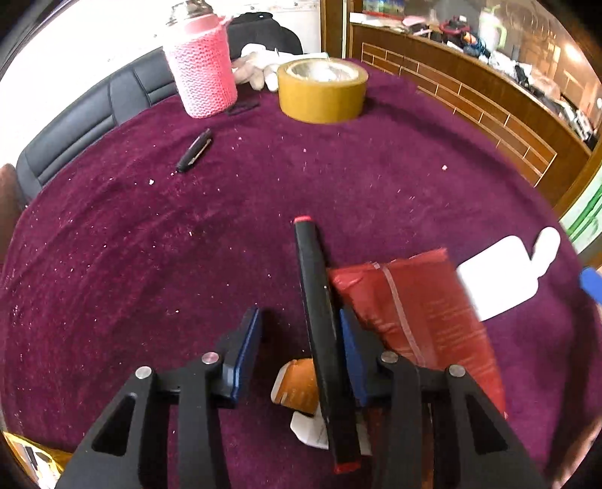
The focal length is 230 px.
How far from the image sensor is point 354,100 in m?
0.21

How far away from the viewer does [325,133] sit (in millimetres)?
215

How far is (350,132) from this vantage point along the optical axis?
0.22m

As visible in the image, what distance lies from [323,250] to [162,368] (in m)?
0.13

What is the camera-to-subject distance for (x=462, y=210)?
16.2 centimetres

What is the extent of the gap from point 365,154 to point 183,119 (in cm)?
25.4

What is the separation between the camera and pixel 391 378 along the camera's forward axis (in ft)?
0.21

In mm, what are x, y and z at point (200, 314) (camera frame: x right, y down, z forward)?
(-62, 38, 130)

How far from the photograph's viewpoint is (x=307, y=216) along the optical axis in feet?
0.53

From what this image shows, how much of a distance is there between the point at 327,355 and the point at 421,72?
1004 mm

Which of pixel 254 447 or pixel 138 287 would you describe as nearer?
pixel 254 447

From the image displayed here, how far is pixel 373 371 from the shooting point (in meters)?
0.07

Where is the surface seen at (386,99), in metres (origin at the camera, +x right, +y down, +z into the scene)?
(0.117, -0.209, 0.250)

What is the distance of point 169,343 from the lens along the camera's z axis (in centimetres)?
12.1

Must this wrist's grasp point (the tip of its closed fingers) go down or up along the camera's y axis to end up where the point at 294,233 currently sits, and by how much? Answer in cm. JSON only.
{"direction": "up", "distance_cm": 4.8}

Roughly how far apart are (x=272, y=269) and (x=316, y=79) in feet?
0.79

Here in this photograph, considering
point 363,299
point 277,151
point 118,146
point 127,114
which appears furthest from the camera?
point 127,114

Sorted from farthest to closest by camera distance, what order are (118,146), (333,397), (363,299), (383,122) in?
1. (118,146)
2. (383,122)
3. (363,299)
4. (333,397)

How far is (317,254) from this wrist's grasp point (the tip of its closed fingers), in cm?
3.5

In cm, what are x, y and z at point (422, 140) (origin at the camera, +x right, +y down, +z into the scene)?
(13.6, -12.5, 21.0)

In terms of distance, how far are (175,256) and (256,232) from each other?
63 millimetres

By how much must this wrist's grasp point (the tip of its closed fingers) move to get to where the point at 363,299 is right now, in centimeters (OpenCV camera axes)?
(3.2, -1.1, -1.7)

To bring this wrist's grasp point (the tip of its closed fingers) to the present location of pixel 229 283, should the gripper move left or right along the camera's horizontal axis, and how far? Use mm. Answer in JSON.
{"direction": "left", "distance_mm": 44}

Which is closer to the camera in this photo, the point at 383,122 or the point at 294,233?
the point at 294,233

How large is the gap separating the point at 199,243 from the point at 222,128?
6.32 inches

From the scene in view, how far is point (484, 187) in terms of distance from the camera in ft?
0.58

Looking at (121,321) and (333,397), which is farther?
(121,321)
